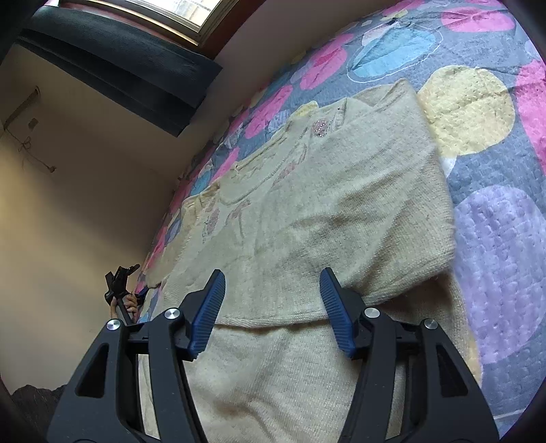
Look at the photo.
Distance of the point at (127, 143) from the lens? [centimetres] 106.1 cm
The cream knitted sweater @ (307, 204) is how far from the camera? [centimetres]
(Use not visible if it's out of view.) 16.0 cm
